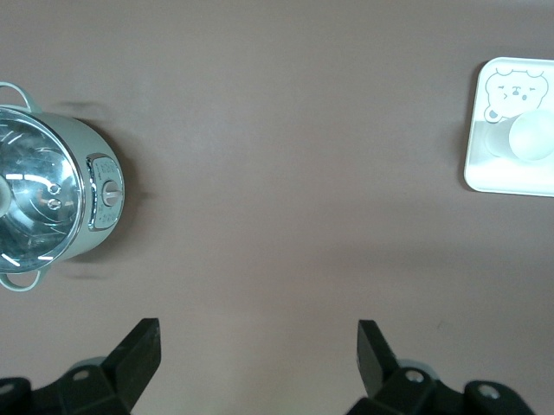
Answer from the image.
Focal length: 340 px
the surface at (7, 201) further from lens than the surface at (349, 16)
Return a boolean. False
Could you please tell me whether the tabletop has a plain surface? Yes, the tabletop is a plain greyish-beige colour.
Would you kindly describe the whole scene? A pale green electric cooker with a clear lid and a control dial sits at the left of a plain greyish-beige surface. At the right is a white tray with a cartoon animal drawn on it and a pale, round cup-like item resting on top. Dark gripper fingers reach in from the bottom of the view.
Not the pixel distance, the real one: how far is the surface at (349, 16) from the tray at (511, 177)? Around 38.8 centimetres, point to point.
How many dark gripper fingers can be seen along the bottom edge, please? Two gripper fingers.
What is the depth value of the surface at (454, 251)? Approximately 60.3 centimetres.
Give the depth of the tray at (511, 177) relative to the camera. 57.0 centimetres or so.
